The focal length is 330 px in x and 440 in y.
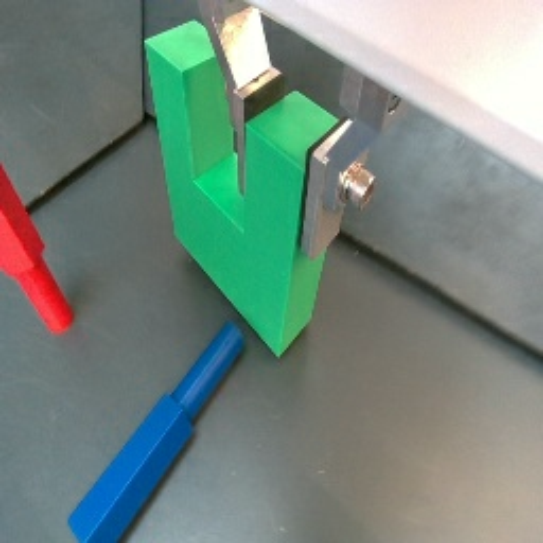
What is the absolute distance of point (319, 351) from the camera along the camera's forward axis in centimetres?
20.1

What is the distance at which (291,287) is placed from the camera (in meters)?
0.16

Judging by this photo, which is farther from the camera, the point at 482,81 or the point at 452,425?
the point at 452,425

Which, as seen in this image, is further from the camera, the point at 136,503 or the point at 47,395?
the point at 47,395

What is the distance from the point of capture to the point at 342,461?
169 mm

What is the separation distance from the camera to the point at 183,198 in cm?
20.5

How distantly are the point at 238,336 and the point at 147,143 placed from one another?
0.638 feet

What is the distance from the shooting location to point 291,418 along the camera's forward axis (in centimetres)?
18.0

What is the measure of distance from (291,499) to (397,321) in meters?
0.11

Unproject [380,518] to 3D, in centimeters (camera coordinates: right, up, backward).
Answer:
(5.5, -8.7, -15.6)

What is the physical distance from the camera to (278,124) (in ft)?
0.44

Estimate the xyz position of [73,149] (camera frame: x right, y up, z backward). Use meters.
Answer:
(-0.162, 0.079, -0.277)

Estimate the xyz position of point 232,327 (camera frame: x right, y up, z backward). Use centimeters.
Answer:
(-1.9, -2.3, -18.8)

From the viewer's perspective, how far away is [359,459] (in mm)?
169

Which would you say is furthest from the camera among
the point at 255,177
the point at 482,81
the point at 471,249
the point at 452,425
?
the point at 471,249

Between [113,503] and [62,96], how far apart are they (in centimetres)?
25.1

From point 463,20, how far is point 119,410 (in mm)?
190

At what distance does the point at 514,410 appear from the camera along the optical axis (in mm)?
183

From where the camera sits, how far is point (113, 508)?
13.9 centimetres

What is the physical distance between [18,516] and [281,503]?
124mm

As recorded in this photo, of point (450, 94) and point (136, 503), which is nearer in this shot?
point (450, 94)

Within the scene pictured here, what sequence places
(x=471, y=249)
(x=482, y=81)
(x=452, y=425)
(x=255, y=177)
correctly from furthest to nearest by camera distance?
(x=471, y=249), (x=452, y=425), (x=255, y=177), (x=482, y=81)

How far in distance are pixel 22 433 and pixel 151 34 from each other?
10.99 inches
